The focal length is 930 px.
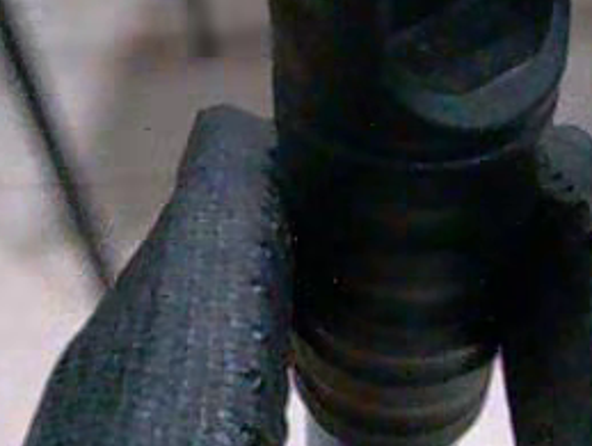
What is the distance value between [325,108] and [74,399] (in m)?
0.027

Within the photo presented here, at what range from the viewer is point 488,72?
68mm

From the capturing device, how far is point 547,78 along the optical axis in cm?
7.1

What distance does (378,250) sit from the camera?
7.9 cm

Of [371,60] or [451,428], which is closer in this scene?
[371,60]

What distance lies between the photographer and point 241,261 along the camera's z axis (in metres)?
0.070

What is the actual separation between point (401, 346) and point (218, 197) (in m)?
0.025

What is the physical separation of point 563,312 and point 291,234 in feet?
0.076

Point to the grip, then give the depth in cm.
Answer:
(392, 72), 6.6 cm

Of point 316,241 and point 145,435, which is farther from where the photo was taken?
point 316,241

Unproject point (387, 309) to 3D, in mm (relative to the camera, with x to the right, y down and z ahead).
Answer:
(8, 8, 85)

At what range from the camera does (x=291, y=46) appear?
0.217 feet

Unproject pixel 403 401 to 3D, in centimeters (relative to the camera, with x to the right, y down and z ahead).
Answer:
(1.1, 1.8, 9.7)

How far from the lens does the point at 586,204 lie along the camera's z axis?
0.261ft

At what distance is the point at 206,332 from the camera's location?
0.065m

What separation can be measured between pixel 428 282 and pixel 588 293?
15mm

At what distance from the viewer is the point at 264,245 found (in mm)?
73

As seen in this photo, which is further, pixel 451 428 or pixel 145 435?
pixel 451 428
